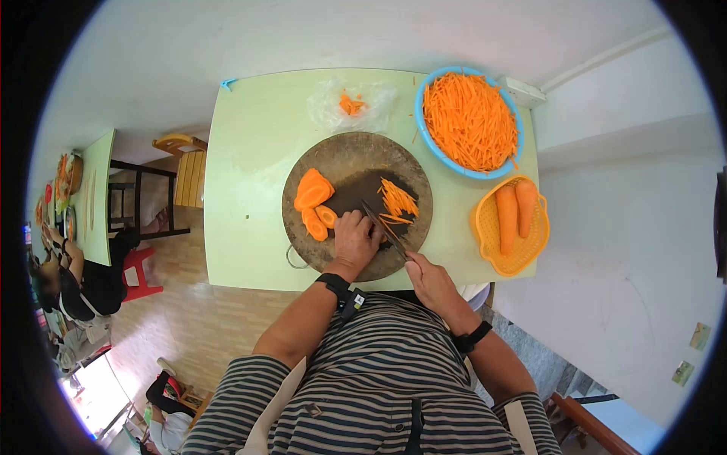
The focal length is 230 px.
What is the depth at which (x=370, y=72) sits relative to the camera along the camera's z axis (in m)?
0.491

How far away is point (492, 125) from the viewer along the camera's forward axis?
0.420 meters

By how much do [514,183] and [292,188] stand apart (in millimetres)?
550

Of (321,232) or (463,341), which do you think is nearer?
(463,341)

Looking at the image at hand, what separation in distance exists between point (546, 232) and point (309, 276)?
0.614 meters

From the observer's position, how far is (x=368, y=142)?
499mm

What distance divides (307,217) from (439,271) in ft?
0.941

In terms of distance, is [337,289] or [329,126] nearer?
[337,289]

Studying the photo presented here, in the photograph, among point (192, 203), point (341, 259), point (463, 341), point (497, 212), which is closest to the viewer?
point (463, 341)

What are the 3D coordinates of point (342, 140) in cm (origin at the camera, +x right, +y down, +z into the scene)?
(-8.2, -18.8, 49.1)

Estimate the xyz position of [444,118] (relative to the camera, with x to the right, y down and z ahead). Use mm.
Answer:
(135, -223, 440)

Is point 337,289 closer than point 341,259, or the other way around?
point 337,289

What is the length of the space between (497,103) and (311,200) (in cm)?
46.6

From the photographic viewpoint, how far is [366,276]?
1.640ft

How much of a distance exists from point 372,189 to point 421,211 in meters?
0.121

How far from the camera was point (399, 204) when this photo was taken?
50.7cm

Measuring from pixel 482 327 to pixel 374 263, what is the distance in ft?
0.861

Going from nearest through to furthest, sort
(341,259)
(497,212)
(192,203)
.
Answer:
(341,259), (497,212), (192,203)

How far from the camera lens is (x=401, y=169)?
0.512 m

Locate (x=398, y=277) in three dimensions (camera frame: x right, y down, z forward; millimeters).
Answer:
(49, 134, 586)

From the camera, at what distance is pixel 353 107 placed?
51.6 centimetres

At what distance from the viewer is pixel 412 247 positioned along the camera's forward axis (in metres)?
0.521

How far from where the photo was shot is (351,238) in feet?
1.468
